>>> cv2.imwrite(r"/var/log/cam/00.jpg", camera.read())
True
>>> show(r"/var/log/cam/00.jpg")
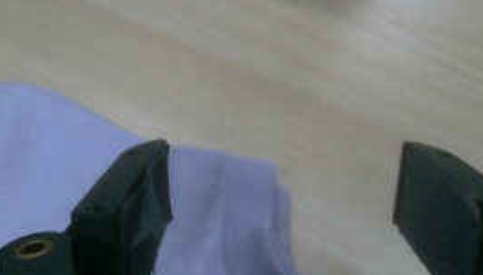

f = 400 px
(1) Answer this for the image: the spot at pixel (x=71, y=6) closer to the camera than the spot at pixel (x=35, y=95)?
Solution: no
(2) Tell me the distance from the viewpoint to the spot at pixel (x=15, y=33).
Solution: It's about 8.1 inches away.
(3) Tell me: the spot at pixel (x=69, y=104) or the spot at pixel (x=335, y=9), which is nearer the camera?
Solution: Going with the spot at pixel (x=69, y=104).
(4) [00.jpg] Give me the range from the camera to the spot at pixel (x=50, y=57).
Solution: It's about 7.7 inches away.
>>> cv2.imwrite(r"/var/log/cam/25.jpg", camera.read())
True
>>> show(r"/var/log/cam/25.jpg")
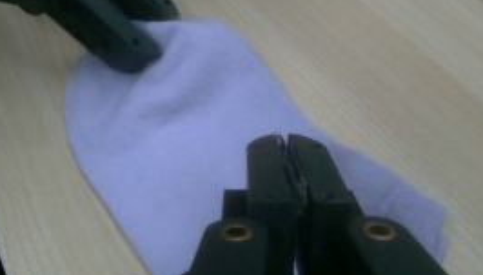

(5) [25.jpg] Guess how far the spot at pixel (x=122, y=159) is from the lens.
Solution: The depth is 6.2 inches.
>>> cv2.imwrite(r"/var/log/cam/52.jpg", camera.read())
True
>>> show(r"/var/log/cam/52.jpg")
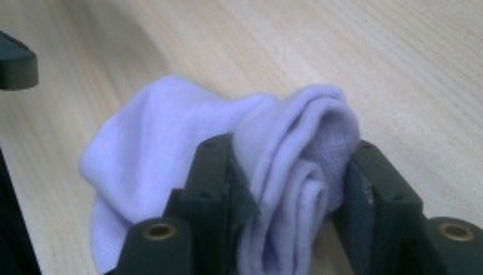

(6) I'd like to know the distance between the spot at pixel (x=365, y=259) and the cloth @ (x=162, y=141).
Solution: Roughly 2.2 inches in a straight line.
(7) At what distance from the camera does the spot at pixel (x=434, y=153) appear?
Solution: Roughly 4.5 inches from the viewpoint.
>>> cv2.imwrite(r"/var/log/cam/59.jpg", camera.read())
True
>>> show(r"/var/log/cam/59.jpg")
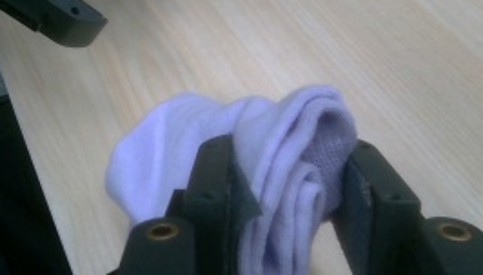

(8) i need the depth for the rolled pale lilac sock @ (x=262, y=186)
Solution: 3.1 inches or so.
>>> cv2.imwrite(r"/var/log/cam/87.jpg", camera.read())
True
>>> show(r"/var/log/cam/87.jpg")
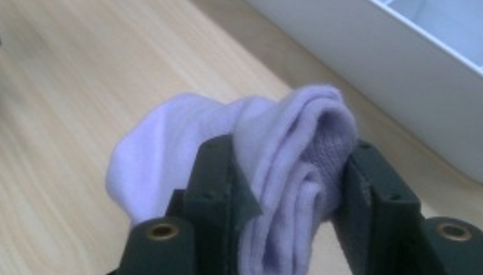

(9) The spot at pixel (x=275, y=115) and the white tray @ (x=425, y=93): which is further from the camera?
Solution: The white tray @ (x=425, y=93) lies farther out.
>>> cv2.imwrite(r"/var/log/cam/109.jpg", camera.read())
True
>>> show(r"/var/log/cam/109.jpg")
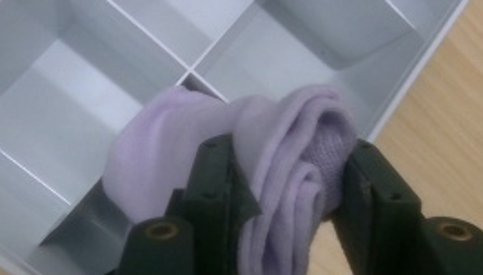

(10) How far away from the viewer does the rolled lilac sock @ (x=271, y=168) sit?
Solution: 3.2 inches or so.
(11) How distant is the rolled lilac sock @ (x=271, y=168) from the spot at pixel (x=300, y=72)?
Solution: About 5.4 inches apart.
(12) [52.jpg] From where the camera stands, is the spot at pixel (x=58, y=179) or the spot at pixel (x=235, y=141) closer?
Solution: Pretty sure it's the spot at pixel (x=235, y=141).
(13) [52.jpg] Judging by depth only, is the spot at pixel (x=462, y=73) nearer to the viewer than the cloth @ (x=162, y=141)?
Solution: no
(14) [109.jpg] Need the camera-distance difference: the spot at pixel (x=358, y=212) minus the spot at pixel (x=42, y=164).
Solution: My estimate is -3.8 inches.
